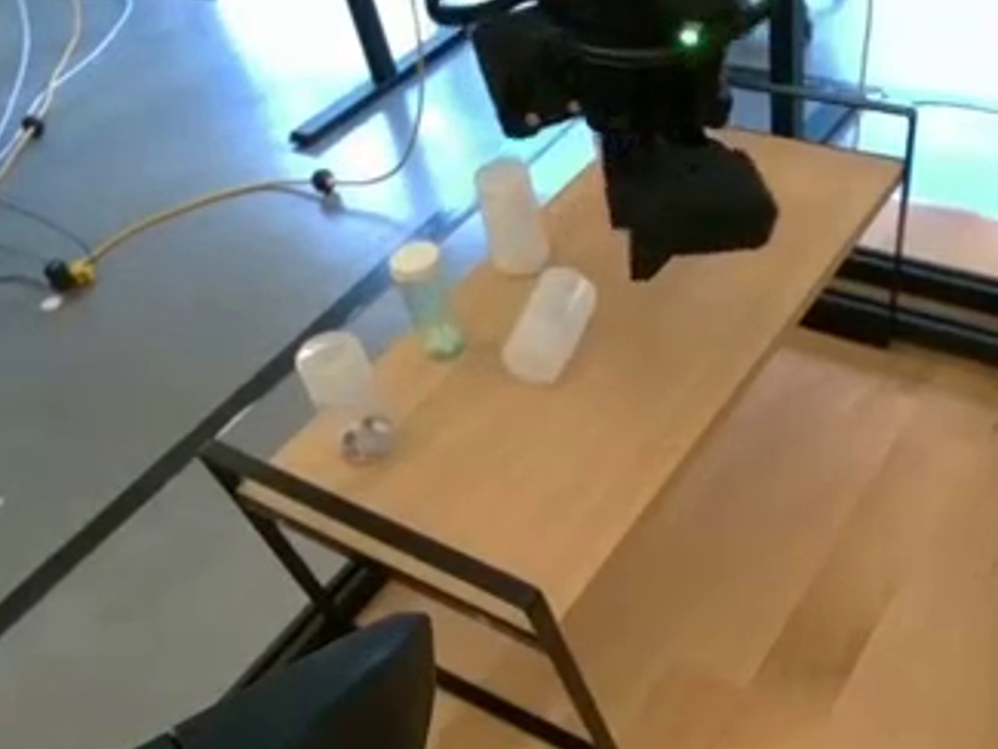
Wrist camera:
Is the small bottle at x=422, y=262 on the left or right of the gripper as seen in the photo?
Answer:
left
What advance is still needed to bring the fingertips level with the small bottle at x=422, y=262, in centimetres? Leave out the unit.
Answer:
42.4
